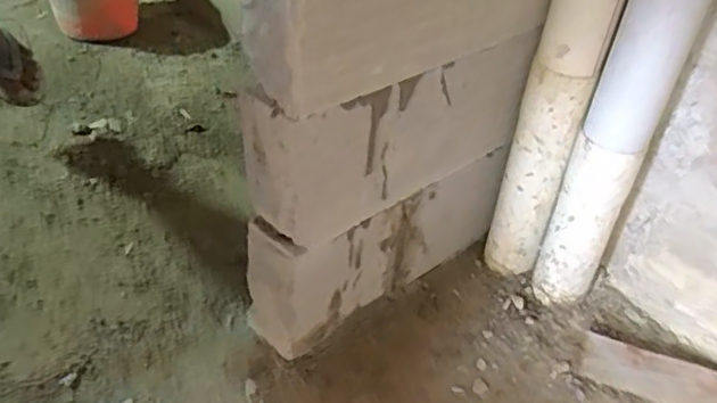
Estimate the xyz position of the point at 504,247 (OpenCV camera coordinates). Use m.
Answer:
(0.239, 0.075, 1.040)

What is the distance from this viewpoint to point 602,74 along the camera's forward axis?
0.82 meters

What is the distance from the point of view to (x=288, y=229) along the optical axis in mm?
754

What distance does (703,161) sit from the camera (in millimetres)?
852

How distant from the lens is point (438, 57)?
2.522ft

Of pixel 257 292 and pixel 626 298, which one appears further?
pixel 626 298

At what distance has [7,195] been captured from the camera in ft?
3.70

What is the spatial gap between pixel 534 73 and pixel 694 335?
470mm

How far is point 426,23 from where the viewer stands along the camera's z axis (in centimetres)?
70.7

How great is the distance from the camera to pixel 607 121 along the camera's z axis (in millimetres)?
832

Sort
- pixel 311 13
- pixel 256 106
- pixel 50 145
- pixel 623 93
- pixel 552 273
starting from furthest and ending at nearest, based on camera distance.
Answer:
pixel 50 145 → pixel 552 273 → pixel 623 93 → pixel 256 106 → pixel 311 13

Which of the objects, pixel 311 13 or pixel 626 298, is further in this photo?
pixel 626 298

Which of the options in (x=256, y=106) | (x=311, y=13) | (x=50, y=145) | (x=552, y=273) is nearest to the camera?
(x=311, y=13)

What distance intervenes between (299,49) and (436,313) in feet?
1.78

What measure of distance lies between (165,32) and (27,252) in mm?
860

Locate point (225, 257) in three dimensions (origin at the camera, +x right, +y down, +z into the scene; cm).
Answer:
(-22.1, 9.4, 106.0)

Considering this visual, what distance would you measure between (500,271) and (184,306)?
1.684ft

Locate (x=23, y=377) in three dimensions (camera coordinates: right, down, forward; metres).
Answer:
(-0.443, 0.232, 0.840)

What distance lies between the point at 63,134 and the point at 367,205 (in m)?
0.77

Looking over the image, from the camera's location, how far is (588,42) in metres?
0.80

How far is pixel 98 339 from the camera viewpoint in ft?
2.95

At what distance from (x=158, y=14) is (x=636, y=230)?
136.4cm
